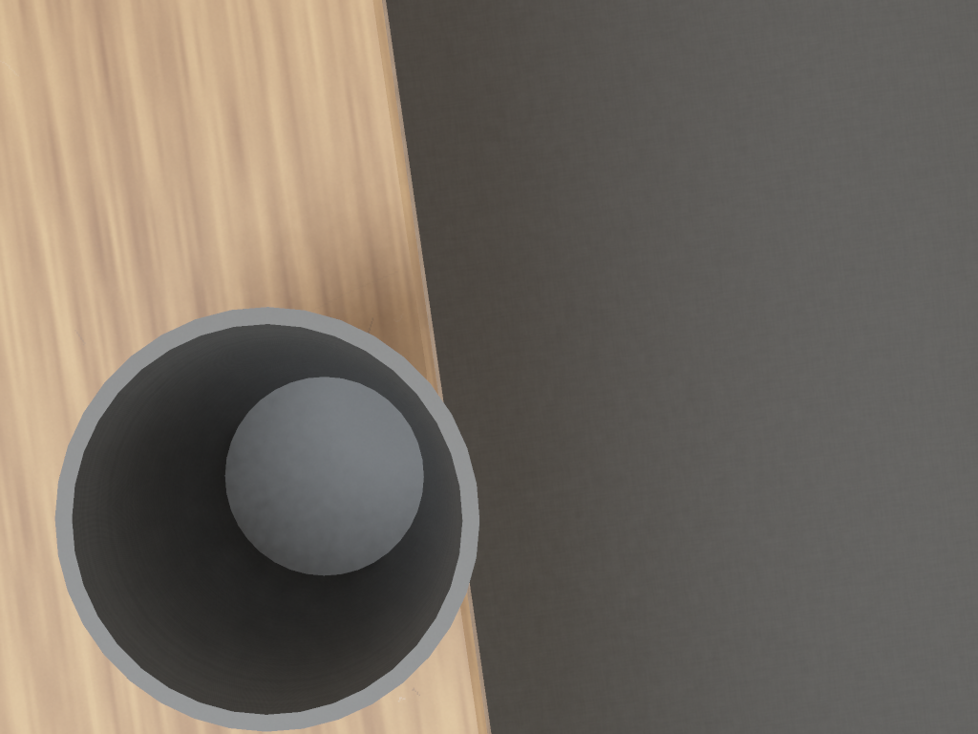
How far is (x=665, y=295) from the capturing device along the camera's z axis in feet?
3.73

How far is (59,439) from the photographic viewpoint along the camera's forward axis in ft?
1.42

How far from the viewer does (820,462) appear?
3.737ft

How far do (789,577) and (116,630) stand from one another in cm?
85.5

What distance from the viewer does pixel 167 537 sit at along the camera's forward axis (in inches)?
14.86

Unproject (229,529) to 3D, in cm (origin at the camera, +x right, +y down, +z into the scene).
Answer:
(-5.9, 3.7, 42.1)

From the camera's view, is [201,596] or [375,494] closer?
[201,596]

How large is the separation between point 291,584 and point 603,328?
2.411 ft

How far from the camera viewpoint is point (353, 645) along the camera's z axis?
0.36 m

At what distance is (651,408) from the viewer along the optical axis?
1139mm

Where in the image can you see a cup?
(266, 519)

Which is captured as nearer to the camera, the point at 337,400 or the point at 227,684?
the point at 227,684

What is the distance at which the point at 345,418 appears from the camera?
1.407 ft

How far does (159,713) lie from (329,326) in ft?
0.49

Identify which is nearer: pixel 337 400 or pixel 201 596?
pixel 201 596

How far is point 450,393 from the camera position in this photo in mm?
1140

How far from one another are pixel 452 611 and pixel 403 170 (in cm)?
14.2

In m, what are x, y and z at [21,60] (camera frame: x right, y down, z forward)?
(-0.110, -0.072, 0.432)
